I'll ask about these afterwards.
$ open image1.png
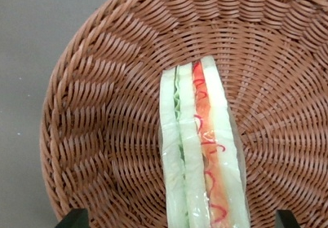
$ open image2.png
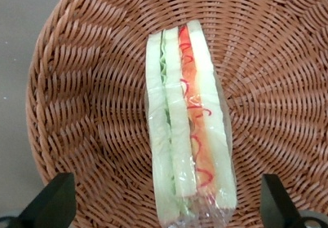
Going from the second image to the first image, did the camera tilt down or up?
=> up
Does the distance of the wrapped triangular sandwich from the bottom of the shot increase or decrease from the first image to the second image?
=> increase
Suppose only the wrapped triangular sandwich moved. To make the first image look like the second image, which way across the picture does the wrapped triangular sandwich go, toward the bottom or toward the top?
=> toward the top
